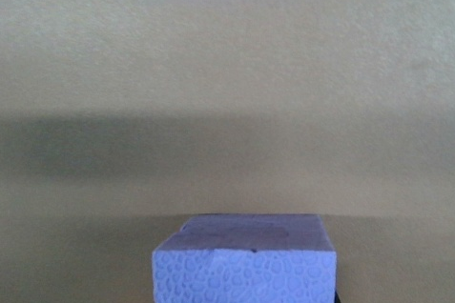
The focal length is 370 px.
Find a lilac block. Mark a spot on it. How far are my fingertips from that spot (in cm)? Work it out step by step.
Where the fingertips would meet: pixel (252, 292), depth ≈ 16.4 cm
Lilac block: pixel (231, 266), depth ≈ 11.1 cm
Forward = object depth - fingertip depth = 11.1 - 16.4 = -5.3 cm
Right of the fingertips ≈ -0.3 cm
Down from the fingertips ≈ -2.7 cm
Distance = sqrt(forward^2 + right^2 + down^2) = sqrt((-5.3)^2 + (-0.3)^2 + (-2.7)^2) = 6.0 cm
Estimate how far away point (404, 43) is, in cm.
15.7
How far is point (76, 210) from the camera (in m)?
0.176
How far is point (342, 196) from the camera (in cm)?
17.0
